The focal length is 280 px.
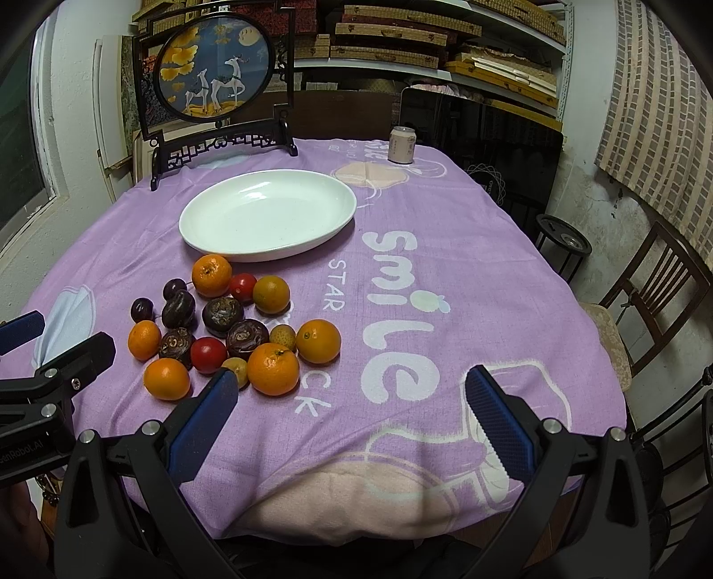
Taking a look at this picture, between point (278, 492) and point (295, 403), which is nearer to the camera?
point (278, 492)

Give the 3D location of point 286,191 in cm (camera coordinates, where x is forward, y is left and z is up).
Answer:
(44.3, 11.4, 17.2)

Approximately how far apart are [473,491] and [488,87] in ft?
5.359

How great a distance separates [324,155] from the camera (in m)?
0.637

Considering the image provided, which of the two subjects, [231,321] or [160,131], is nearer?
[231,321]

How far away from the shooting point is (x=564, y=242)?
1044mm

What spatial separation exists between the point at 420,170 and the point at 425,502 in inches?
24.69

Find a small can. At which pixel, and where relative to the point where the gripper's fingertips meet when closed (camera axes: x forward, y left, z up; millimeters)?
[402,145], offset (464, -119, 390)

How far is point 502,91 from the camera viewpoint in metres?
1.017

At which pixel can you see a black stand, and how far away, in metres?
(214, 74), 0.443 metres

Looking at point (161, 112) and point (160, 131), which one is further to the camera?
point (161, 112)

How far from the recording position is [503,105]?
1.040 m

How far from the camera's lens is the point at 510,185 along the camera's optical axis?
126.8 centimetres

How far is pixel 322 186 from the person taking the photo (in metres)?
0.436

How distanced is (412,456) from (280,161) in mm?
663

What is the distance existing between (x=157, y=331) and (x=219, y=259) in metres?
0.100

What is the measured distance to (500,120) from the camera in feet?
3.438

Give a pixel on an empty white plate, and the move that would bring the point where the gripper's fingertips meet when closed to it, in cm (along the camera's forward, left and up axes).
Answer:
[268, 214], offset (26.1, 13.0, 15.2)

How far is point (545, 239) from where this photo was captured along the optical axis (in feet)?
4.159

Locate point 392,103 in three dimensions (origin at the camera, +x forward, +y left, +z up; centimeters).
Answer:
(111.1, -19.4, 92.4)
